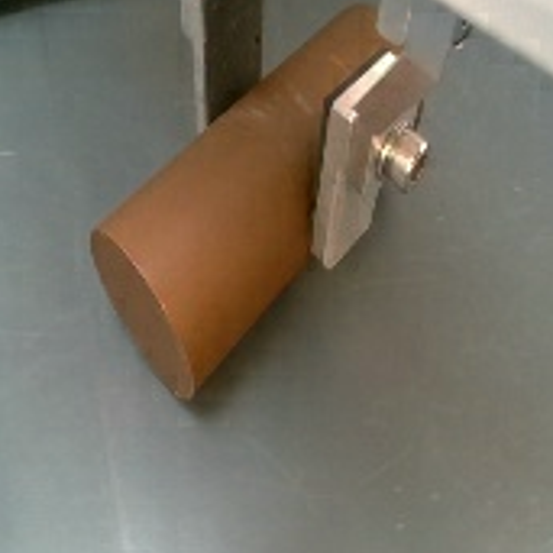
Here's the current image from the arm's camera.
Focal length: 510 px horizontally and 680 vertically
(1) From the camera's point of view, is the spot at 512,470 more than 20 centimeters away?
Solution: Nope
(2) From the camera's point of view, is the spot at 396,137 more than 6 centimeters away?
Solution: Yep
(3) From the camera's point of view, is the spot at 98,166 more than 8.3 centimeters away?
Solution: Yep
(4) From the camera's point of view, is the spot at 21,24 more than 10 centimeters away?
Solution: Yep
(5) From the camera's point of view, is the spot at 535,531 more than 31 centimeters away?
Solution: Nope
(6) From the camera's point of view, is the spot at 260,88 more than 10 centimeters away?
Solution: Yep
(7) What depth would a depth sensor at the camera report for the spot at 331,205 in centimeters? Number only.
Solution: 12.3
